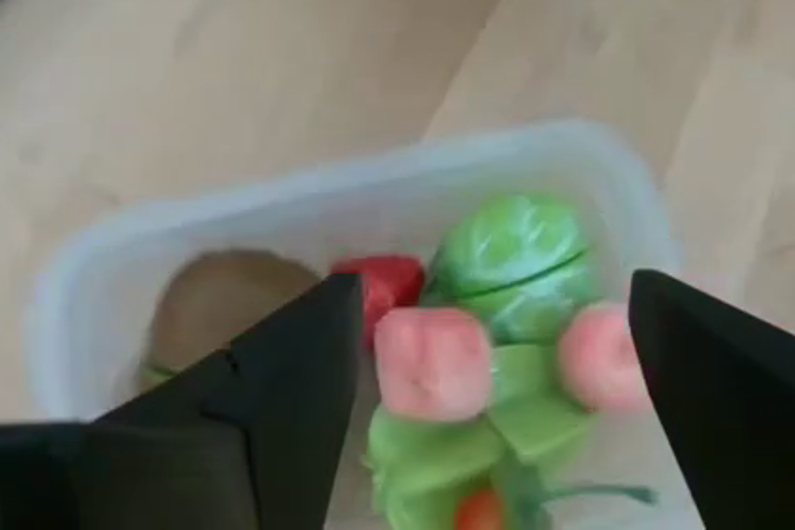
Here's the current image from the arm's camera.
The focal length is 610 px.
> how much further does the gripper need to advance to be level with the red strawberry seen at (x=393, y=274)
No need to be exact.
0.06 meters
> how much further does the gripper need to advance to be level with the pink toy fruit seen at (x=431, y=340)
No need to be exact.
0.04 meters
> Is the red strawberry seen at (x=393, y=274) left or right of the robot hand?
left
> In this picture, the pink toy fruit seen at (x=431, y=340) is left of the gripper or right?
left
